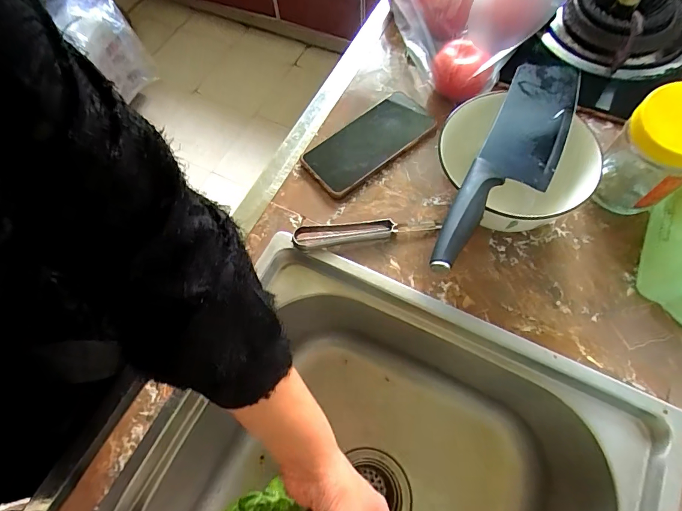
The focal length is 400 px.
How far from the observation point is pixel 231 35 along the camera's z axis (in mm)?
1943

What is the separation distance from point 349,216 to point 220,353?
24.4 cm

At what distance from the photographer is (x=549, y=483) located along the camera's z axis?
0.438m

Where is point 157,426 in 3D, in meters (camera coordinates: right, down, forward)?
(-0.168, 0.157, 0.364)

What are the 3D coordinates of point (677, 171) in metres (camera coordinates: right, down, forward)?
(0.314, -0.079, 0.371)

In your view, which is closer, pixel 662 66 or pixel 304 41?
pixel 662 66

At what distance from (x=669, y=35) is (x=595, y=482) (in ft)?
1.807

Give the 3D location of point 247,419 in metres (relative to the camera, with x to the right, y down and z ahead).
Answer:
(-0.072, 0.125, 0.302)

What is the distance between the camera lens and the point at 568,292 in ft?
1.336

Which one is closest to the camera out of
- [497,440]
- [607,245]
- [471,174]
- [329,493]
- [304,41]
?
[329,493]

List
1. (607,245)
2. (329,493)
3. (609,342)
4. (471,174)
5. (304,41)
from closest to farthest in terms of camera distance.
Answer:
(329,493) → (471,174) → (609,342) → (607,245) → (304,41)

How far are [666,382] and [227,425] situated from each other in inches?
19.25

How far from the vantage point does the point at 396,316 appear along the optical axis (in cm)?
42.1

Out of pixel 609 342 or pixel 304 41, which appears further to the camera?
pixel 304 41

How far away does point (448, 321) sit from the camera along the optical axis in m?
0.399

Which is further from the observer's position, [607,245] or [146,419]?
[607,245]

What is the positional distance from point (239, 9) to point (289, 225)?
1.694m

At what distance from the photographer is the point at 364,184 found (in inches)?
18.40

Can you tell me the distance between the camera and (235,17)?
180.9cm

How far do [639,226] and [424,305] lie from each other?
0.260 meters

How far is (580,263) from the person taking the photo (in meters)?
0.422

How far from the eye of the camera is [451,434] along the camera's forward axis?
51.4 centimetres

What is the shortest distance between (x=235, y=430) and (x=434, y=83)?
0.519m
